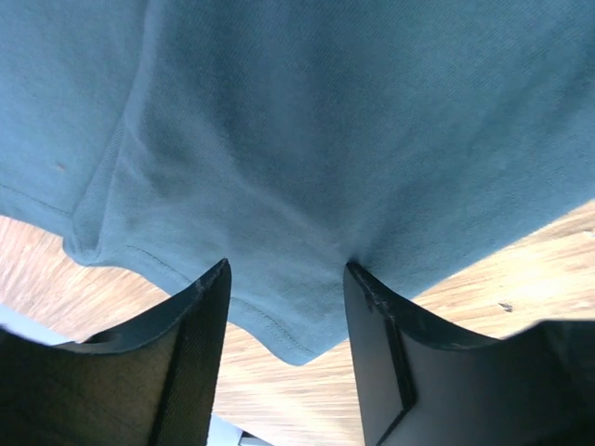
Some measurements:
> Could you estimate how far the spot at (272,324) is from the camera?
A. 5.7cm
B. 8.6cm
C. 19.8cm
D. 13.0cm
C.
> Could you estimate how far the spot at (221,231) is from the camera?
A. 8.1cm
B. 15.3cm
B.
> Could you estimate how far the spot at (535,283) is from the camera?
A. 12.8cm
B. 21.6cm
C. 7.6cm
A.
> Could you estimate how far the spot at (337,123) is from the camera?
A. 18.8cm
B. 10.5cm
B.
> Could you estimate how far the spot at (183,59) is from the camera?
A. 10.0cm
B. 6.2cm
A.
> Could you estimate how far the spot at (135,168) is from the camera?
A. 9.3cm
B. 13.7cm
B.
